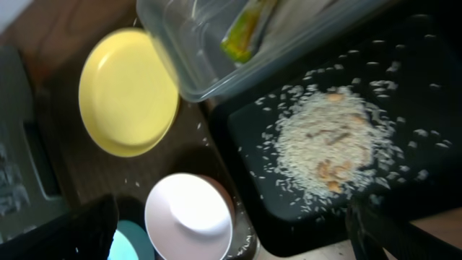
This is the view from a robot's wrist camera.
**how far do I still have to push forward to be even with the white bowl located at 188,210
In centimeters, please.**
18.3 cm

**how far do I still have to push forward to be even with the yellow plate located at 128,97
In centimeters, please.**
27.8 cm

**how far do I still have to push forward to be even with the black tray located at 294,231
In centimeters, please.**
13.5 cm

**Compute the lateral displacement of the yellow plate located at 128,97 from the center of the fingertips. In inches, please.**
left: 6.2 in

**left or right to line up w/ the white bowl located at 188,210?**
left

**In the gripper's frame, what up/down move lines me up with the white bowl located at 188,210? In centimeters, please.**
down: 17.3 cm

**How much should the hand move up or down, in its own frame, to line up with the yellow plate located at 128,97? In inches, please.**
down: 1.4 in

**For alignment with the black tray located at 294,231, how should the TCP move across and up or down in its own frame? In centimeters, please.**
right: 7.8 cm and down: 16.0 cm

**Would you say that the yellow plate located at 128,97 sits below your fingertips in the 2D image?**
no

